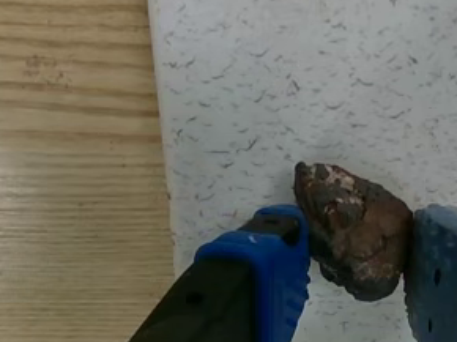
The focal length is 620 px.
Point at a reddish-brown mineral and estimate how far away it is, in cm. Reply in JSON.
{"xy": [360, 226], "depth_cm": 12.4}
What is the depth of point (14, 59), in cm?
11.6
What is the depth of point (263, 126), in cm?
11.1
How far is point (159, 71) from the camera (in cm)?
10.6
